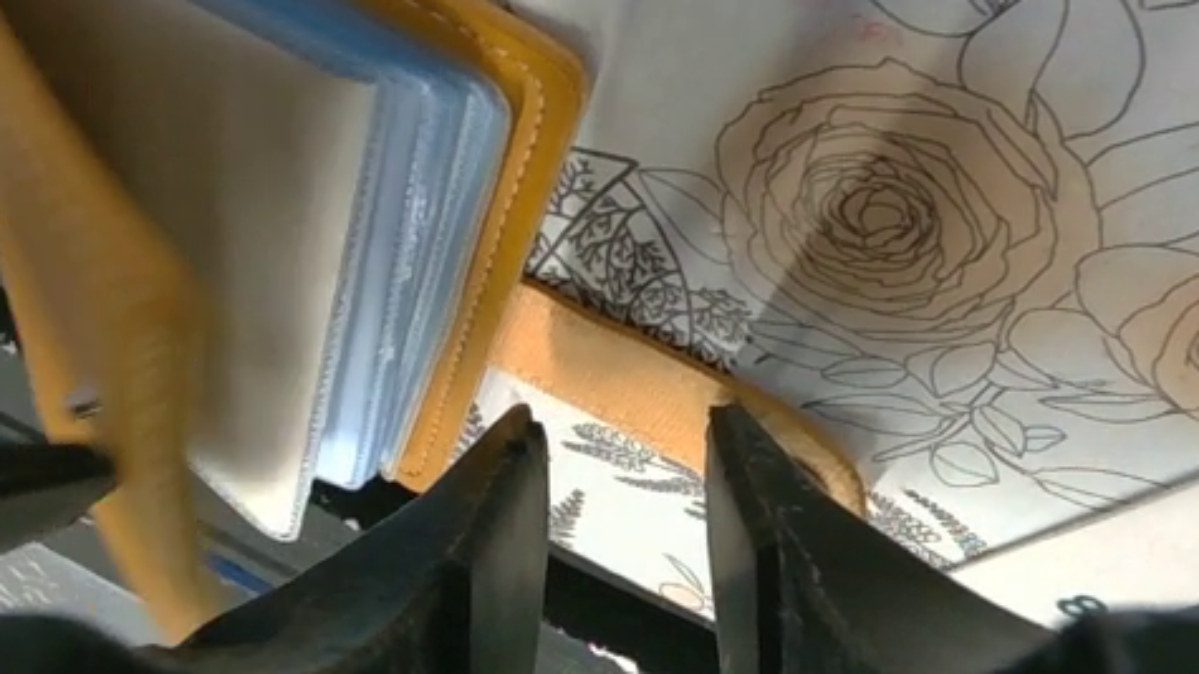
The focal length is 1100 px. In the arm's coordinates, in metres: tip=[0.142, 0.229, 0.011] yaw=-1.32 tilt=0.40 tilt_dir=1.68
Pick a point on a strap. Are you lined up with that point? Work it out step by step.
Strap: at (571, 354)
Going straight down, the gripper lands at: (646, 386)
Gap right in the picture ~ -0.012 m
Gap up in the picture ~ 0.002 m
Picture right, in the arm's axes = (cos(yaw), sin(yaw)) = (cos(-1.32), sin(-1.32)) = (0.248, -0.969)
Picture up, in the arm's axes = (-sin(yaw), cos(yaw)) = (0.969, 0.248)
Move = gap right * picture right + gap up * picture up = -0.012 * (0.248, -0.969) + 0.002 * (0.969, 0.248) = (-0.001, 0.012) m
Target = tip + move = (0.142, 0.229) + (-0.001, 0.012) = (0.141, 0.241) m
Distance to move = sqrt((-0.001)**2 + 0.012**2) = 0.012 m
Lined up (within 0.02 m)? 0.012 < 0.02, so yes
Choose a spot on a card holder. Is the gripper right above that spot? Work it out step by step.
Card holder: at (268, 122)
Going straight down, the gripper lands at: (646, 386)
Gap right in the picture ~ -0.037 m
Gap up in the picture ~ 0.049 m
Picture right, in the arm's axes = (cos(yaw), sin(yaw)) = (cos(-1.32), sin(-1.32)) = (0.248, -0.969)
Picture up, in the arm's axes = (-sin(yaw), cos(yaw)) = (0.969, 0.248)
Move = gap right * picture right + gap up * picture up = -0.037 * (0.248, -0.969) + 0.049 * (0.969, 0.248) = (0.038, 0.048) m
Target = tip + move = (0.142, 0.229) + (0.038, 0.048) = (0.180, 0.277) m
Distance to move = sqrt(0.038**2 + 0.048**2) = 0.061 m
Lined up (within 0.02 m)? 0.061 >= 0.02, so no
